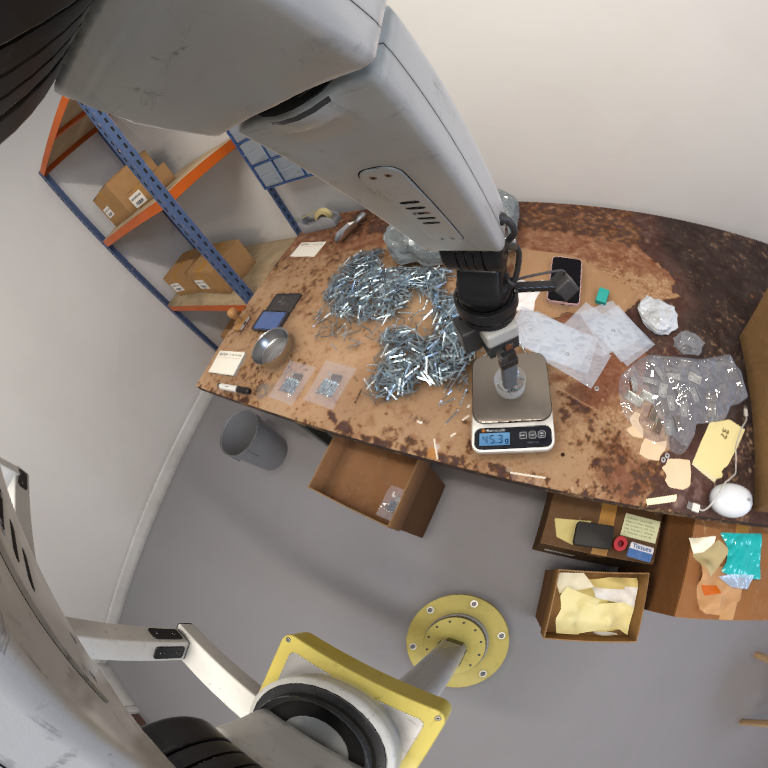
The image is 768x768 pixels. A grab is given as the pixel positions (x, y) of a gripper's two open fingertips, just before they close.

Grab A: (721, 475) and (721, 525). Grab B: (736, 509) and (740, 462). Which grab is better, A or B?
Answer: A

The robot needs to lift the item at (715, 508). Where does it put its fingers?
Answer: [[716, 521], [720, 478]]

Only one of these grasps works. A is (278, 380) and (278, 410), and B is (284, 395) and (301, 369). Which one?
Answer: B

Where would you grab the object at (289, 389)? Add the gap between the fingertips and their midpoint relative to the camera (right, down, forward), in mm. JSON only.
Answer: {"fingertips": [[284, 396], [300, 368]], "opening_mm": 77, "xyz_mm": [-213, -4, 769]}

